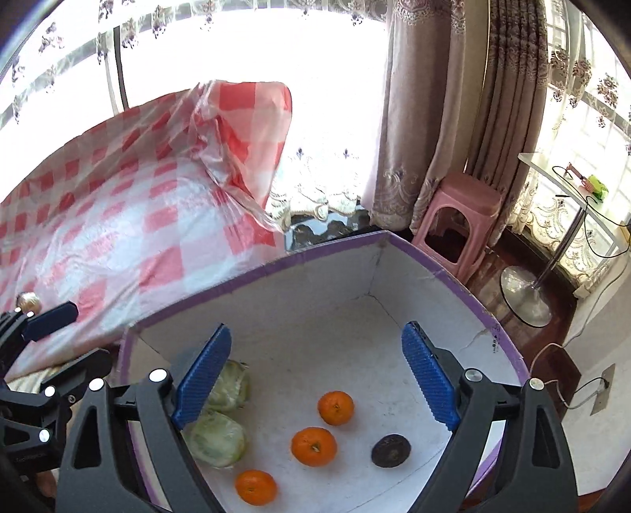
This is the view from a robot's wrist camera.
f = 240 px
Which is the more faraway one, pixel (394, 272) or the purple-rimmed white box located at (444, 276)?
=> pixel (394, 272)
Which is the more faraway one, pixel (518, 208) or pixel (350, 257)?
=> pixel (518, 208)
Which is the more faraway one, pixel (271, 226) or the dark round fruit located at (391, 451)?
=> pixel (271, 226)
Which is the more faraway one, pixel (266, 255) or pixel (400, 296)?
=> pixel (400, 296)
If you measured straight from the purple-rimmed white box located at (444, 276) to the dark round fruit located at (391, 451) with a ruler, what would you get (mm)? No need to be exact.
=> 186
From this vantage point, how far off is pixel (243, 334) (mm)? No need to be exact.
=> 267
